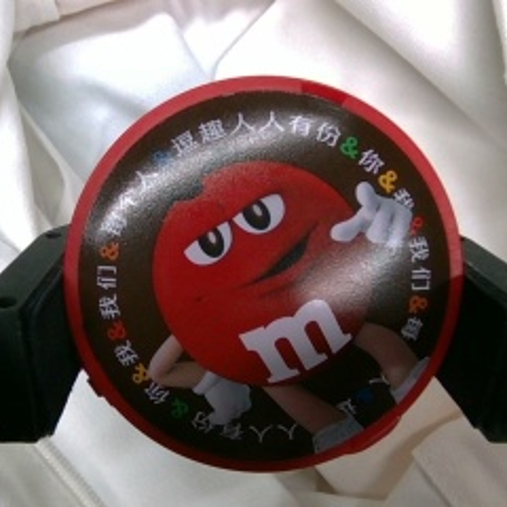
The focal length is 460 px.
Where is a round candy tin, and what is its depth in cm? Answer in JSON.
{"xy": [265, 258], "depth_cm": 7.3}
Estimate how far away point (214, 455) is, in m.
0.077
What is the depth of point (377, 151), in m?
0.072
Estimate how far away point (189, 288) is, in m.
0.074
